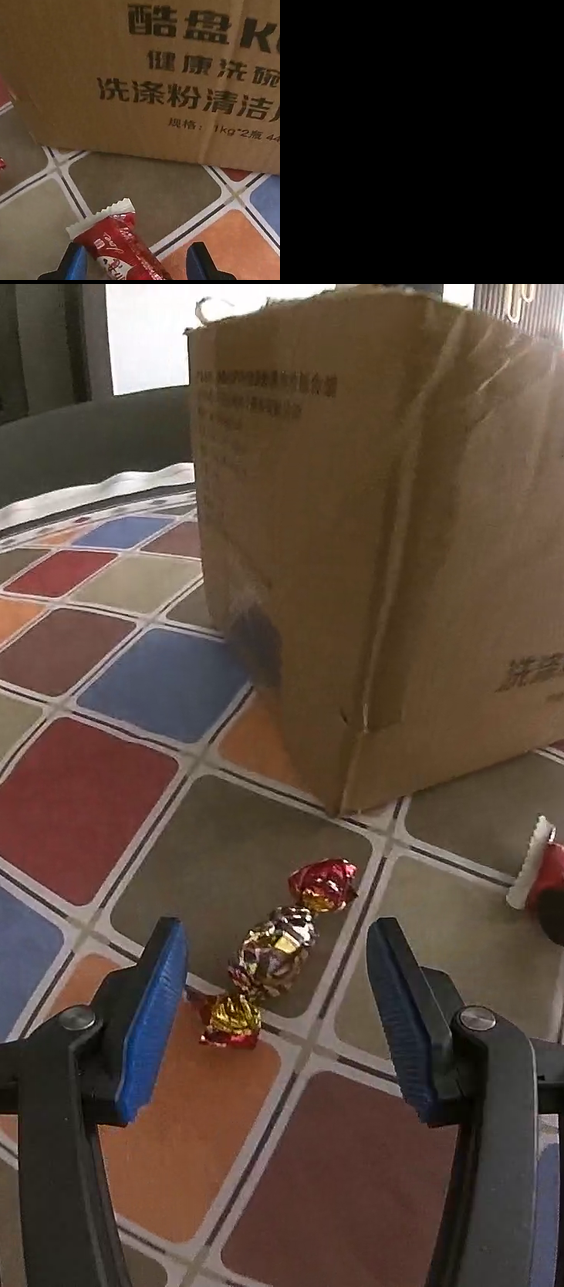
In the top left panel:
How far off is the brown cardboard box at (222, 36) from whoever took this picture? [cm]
Around 8.6 cm.
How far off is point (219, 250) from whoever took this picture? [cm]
Around 12.8 cm.
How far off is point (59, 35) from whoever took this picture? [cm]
Around 9.7 cm.
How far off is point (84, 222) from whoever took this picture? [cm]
Around 12.7 cm.
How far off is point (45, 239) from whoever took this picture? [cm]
Around 13.4 cm.
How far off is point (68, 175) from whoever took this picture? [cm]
Around 15.9 cm.
